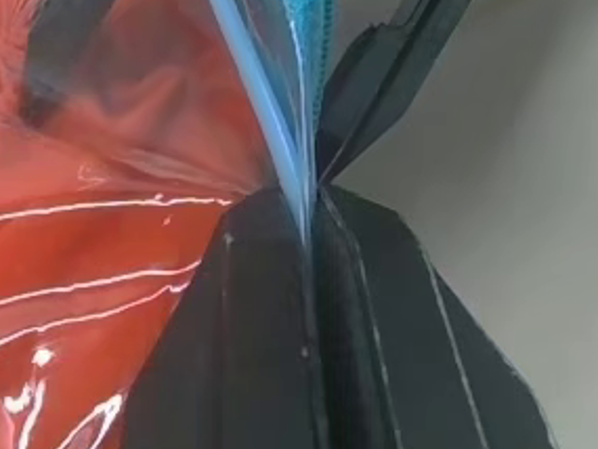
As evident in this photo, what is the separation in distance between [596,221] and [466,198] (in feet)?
0.088

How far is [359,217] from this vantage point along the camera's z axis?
3.22 inches

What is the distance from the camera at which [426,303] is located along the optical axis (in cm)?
7.2

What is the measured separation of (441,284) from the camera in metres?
0.075

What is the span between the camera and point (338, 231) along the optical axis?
7.9 centimetres

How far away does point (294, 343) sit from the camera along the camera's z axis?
67mm

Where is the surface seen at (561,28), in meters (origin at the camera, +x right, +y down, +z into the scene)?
(0.064, -0.048, 0.204)

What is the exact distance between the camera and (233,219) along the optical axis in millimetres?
82

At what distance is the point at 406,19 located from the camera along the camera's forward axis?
15.8 cm

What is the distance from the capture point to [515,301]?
16.8 cm

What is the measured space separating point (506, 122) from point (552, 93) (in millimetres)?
14

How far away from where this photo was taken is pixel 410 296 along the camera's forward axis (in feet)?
0.236

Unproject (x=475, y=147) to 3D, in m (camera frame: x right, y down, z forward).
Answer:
(0.039, -0.017, 0.186)

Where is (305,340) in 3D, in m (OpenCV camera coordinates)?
(0.000, 0.009, 0.067)
